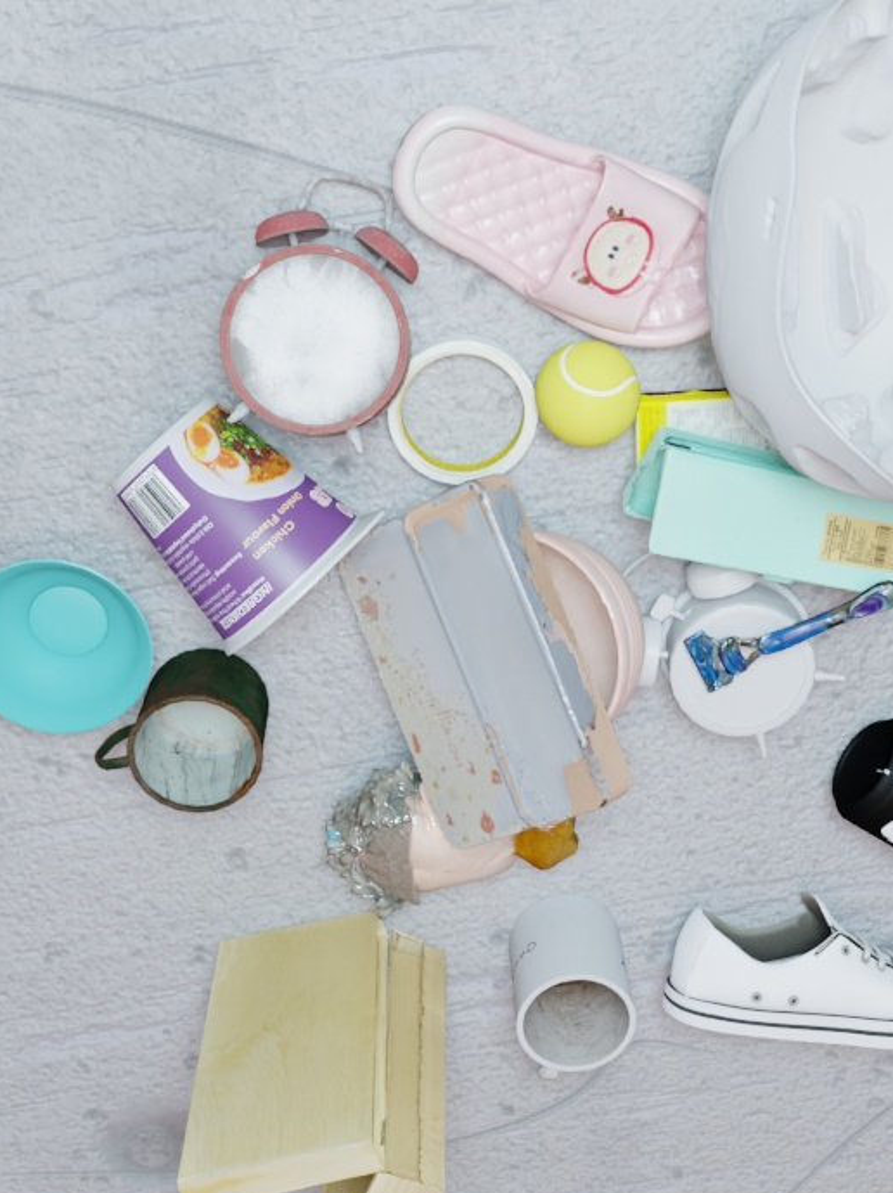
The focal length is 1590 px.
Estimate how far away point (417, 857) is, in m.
1.053
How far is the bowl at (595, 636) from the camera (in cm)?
102.1
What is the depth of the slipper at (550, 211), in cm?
94.0
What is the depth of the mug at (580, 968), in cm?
114.7
